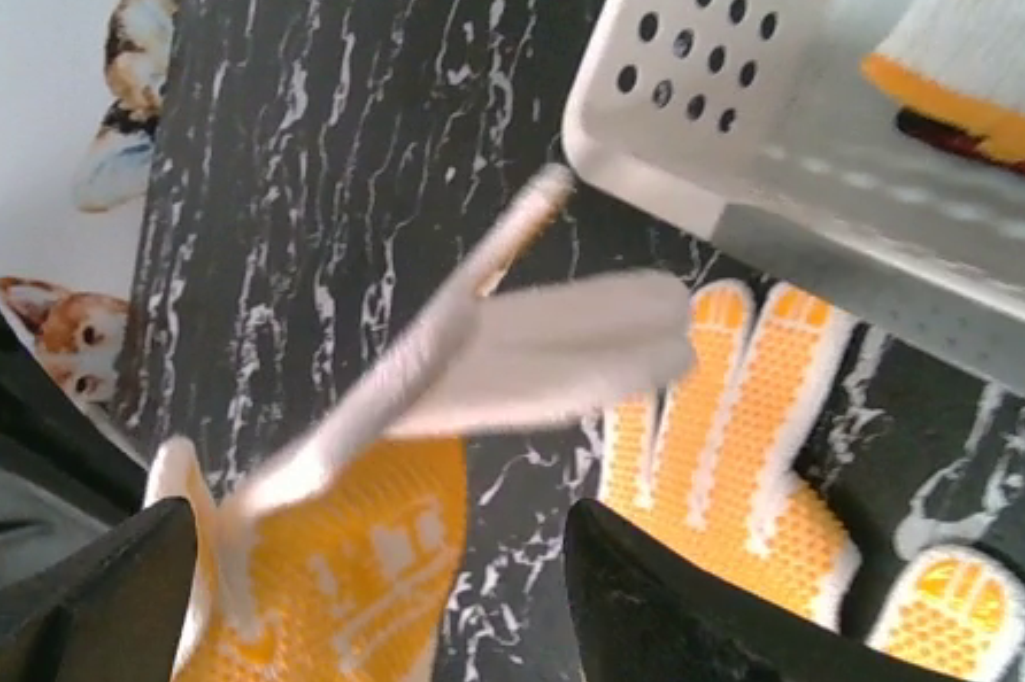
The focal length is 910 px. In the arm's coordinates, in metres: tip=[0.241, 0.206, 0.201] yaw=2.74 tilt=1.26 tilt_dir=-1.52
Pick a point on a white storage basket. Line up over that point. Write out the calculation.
White storage basket: at (722, 111)
Where the gripper would land: (906, 530)
Error right in the picture ≈ -0.030 m
Error up in the picture ≈ 0.132 m
Picture right, in the arm's axes = (cos(yaw), sin(yaw)) = (cos(2.74), sin(2.74)) = (-0.920, 0.391)
Picture up, in the arm's axes = (-sin(yaw), cos(yaw)) = (-0.391, -0.920)
Move = error right · picture right + error up · picture up = -0.030 · (-0.920, 0.391) + 0.132 · (-0.391, -0.920) = (-0.024, -0.133) m
New position = tip + move = (0.241, 0.206) + (-0.024, -0.133) = (0.217, 0.073) m
Distance to move = √((-0.024)² + (-0.133)²) = 0.135 m
Lined up already (within 0.02 m)? 0.135 ≥ 0.02, so no
